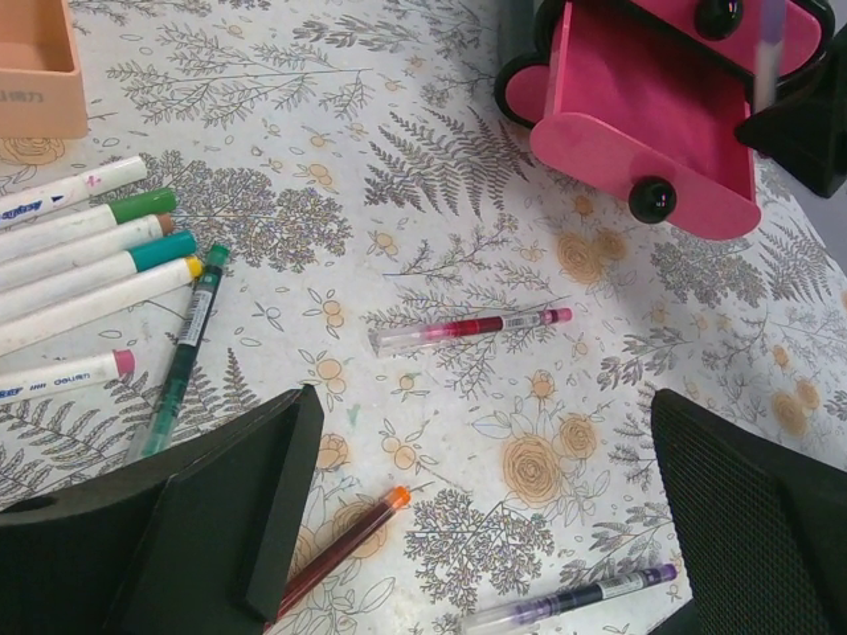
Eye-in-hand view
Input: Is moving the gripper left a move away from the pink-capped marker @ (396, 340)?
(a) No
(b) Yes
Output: a
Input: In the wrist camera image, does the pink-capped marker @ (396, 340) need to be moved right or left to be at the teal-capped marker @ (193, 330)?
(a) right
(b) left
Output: b
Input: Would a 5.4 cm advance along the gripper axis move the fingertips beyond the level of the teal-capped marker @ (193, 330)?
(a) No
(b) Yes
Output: a
